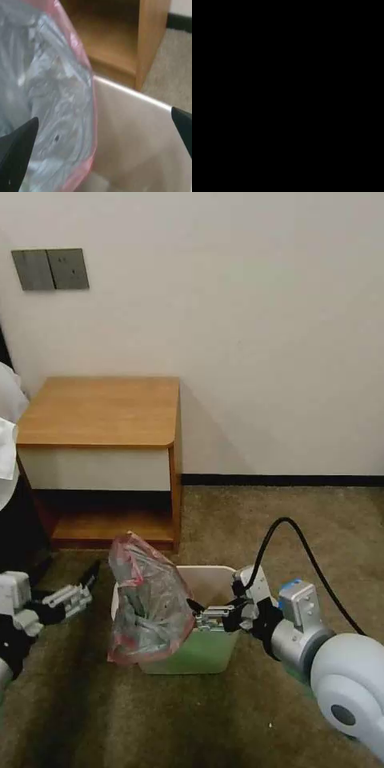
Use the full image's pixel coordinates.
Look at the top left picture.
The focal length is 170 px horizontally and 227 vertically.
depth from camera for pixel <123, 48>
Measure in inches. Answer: 23.6in
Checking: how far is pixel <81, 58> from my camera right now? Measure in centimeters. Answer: 25.5cm
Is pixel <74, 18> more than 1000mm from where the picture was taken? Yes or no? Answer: no
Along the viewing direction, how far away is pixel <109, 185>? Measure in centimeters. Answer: 45.2cm
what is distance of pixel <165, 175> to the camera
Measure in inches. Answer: 11.2in
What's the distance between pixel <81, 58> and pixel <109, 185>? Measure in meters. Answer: 0.308m
